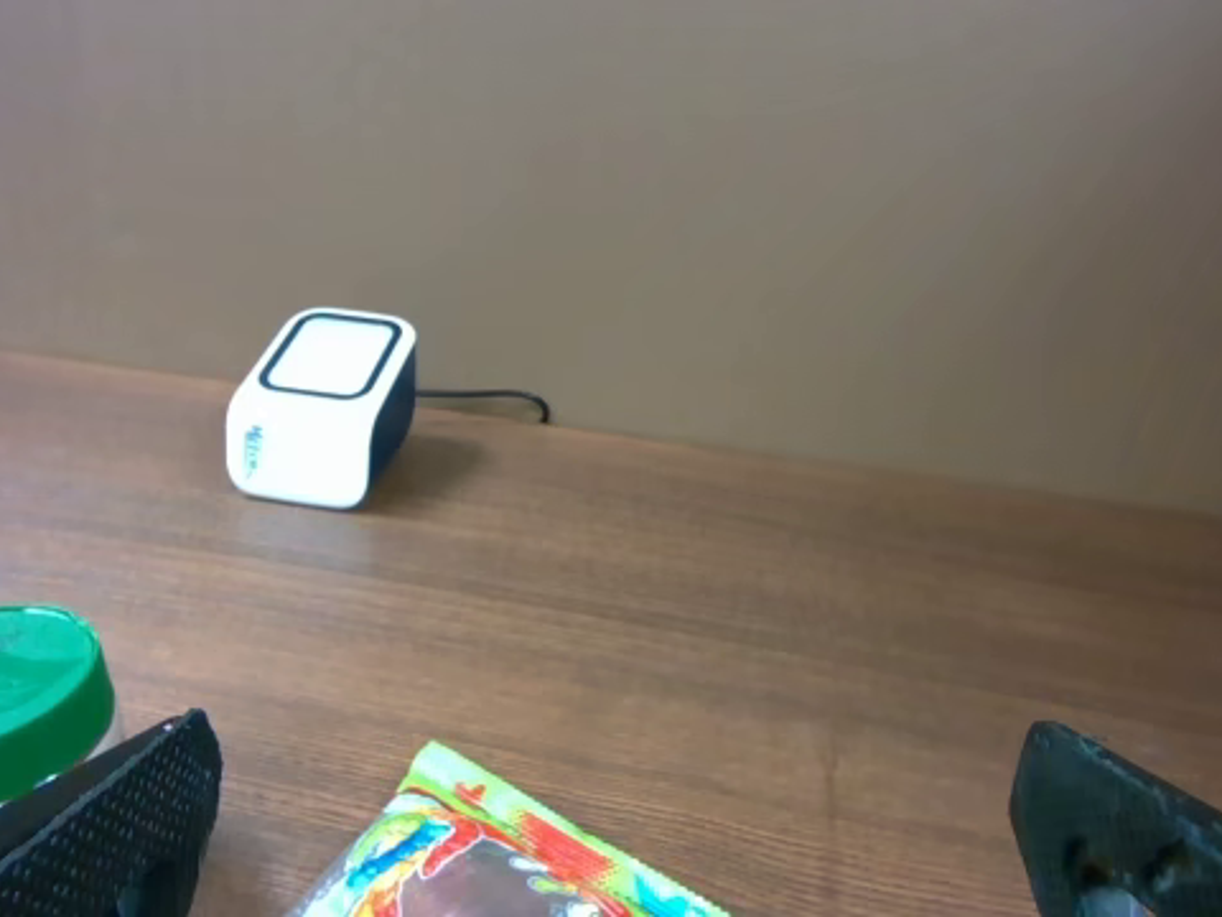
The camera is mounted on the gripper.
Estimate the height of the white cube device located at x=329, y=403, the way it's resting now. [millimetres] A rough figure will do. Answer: It's 86 mm tall.
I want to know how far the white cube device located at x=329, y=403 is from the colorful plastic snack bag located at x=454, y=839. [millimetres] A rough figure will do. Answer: It's about 298 mm.
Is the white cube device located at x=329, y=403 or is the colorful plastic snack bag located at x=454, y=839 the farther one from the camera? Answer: The farther one is the white cube device.
